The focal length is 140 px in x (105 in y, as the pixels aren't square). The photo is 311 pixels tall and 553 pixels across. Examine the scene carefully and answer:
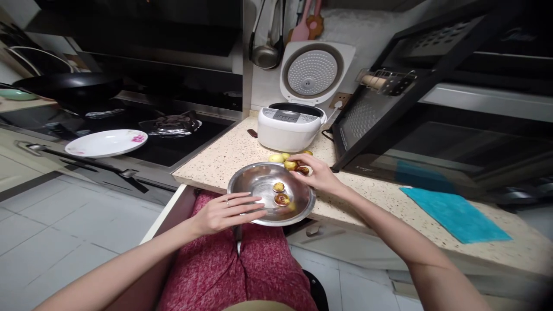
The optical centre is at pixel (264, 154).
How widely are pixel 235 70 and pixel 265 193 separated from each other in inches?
24.83

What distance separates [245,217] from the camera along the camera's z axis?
24.3 cm

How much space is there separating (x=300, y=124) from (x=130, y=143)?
57.7 cm

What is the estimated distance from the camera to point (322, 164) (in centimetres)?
29.3

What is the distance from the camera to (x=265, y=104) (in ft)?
2.439

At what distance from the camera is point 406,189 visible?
0.434 meters

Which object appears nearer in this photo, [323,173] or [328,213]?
[323,173]

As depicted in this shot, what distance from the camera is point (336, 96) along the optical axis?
2.032 ft

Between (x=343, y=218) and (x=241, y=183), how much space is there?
271 millimetres

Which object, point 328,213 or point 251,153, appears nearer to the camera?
point 328,213

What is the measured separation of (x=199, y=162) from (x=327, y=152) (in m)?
0.492

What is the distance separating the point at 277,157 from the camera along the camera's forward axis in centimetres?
43.7

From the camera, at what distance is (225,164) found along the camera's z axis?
44.0 cm

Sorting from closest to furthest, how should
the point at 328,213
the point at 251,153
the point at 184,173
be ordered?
the point at 328,213 → the point at 184,173 → the point at 251,153

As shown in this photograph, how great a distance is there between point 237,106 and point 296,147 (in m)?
0.652

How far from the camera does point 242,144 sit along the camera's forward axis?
1.799 feet

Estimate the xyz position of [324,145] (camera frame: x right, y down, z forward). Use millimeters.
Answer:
(269, -56, 610)

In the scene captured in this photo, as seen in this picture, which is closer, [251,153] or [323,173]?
[323,173]

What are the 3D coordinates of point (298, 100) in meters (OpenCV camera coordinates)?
(0.148, -0.316, 0.599)

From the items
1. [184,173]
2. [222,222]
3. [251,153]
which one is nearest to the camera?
[222,222]

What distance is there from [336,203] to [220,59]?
797mm

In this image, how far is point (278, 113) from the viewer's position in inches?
16.56

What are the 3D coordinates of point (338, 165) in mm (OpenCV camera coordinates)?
(244, 48, 448)
